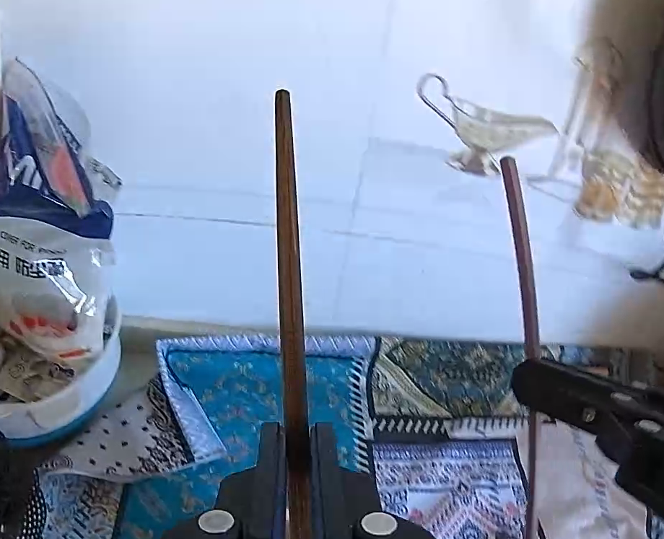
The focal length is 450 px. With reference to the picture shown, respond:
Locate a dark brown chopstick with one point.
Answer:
(292,307)

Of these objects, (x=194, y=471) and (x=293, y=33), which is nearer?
(x=293, y=33)

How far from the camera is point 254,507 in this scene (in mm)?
77

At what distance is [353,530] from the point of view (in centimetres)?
7.3

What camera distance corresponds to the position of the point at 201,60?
0.318 meters

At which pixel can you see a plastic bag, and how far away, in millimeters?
[47, 234], 277 millimeters

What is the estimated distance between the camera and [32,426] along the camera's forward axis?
28.2cm

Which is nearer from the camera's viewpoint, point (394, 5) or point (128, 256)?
point (394, 5)

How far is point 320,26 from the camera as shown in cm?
30.9

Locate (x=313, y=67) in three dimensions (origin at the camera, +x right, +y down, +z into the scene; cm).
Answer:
(-1.2, -16.2, 32.8)

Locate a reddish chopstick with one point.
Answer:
[525, 249]

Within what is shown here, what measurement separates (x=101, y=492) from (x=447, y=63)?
1.562 feet

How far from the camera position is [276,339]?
0.454 meters

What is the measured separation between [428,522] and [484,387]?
19.9 cm

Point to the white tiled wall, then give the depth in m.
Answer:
[227,76], 0.327 m

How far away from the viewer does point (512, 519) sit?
0.366m

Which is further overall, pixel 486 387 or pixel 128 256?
pixel 486 387

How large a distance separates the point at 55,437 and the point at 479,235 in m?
0.434

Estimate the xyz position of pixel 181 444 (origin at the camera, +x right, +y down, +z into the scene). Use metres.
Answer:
(-0.145, 0.166, 0.386)

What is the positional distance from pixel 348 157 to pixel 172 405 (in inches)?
10.73

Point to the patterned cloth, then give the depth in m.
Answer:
(451,488), 0.391 m

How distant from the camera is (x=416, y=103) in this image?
347mm
